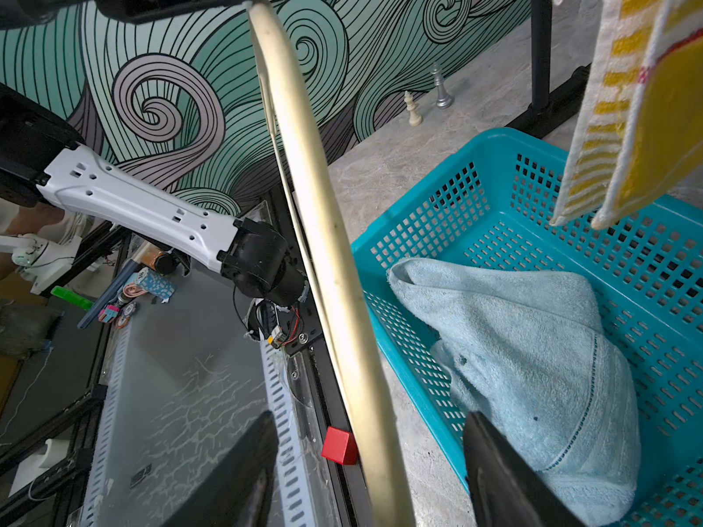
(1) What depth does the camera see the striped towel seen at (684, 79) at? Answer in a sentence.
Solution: The depth is 128 mm.
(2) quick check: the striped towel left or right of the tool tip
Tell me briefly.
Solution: Confirmed: right.
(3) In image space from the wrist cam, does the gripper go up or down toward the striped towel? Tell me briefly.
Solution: Up in the wrist-cam view.
